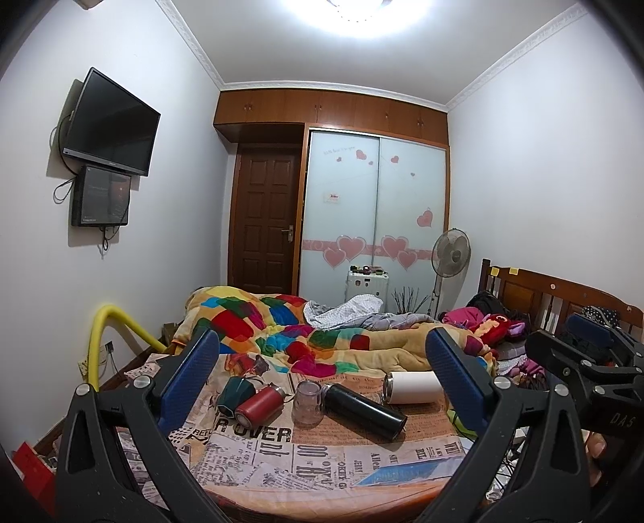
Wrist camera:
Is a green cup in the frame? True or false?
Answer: True.
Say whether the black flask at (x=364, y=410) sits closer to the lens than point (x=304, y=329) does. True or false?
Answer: True.
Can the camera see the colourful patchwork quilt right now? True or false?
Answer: True.
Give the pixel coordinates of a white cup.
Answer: (x=411, y=387)
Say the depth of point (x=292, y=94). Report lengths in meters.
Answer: Approximately 2.15 m.
